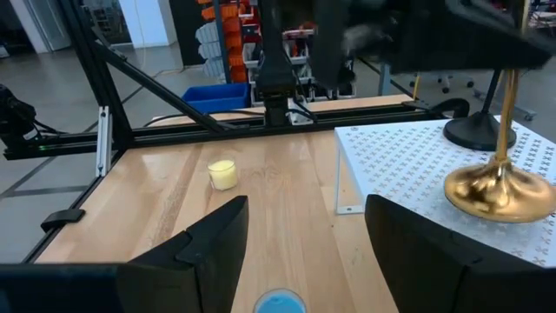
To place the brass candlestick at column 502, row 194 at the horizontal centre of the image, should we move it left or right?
left
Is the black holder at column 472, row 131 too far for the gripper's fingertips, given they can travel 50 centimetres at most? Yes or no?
No.
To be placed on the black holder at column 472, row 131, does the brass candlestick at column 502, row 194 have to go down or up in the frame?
up
